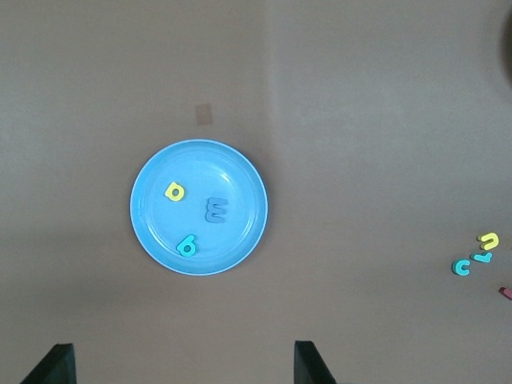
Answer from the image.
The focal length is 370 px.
[INFO] depth of the blue plate at (199,204) (meters): 0.55
[INFO] width of the blue plate at (199,204) (meters): 0.20
